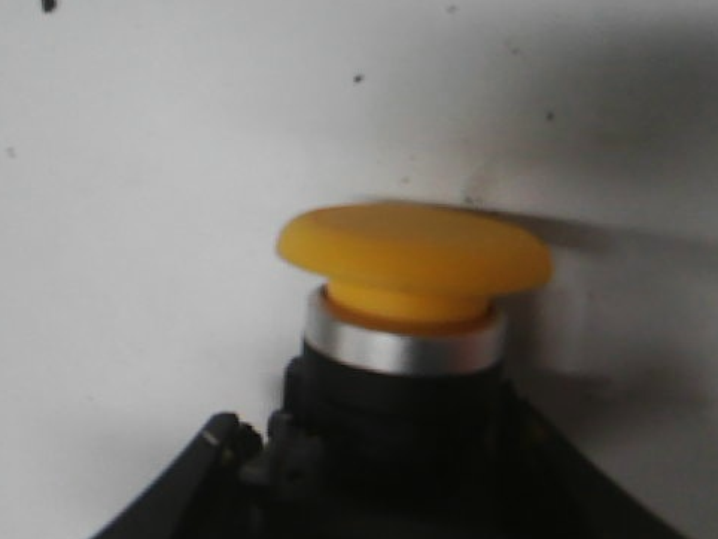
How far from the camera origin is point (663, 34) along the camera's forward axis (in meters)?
0.11

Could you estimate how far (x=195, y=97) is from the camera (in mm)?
133

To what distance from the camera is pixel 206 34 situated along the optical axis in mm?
130

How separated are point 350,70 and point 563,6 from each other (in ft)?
0.12

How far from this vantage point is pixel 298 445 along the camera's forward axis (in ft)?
0.33

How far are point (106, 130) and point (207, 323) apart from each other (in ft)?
0.13

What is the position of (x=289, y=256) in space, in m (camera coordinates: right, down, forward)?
(-0.010, -0.002, 0.100)

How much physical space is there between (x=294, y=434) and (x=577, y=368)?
0.166 ft

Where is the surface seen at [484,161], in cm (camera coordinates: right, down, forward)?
(2.1, -1.8, 12.2)

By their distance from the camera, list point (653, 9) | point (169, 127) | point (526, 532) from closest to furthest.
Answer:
point (526, 532) → point (653, 9) → point (169, 127)

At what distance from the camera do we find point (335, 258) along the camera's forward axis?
94 millimetres

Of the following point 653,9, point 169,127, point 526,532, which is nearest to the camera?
point 526,532

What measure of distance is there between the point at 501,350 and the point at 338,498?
0.098ft

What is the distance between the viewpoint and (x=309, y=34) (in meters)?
0.13

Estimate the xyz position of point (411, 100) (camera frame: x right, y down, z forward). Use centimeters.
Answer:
(0.9, -2.8, 12.3)

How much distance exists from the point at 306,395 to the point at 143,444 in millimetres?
60

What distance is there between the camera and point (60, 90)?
0.457ft

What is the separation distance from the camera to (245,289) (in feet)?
0.45

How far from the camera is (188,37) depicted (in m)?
0.13

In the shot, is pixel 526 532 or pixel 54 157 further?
pixel 54 157

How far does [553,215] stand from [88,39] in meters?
0.09

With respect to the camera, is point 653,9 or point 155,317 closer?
point 653,9

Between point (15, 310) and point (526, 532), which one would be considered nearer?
point (526, 532)
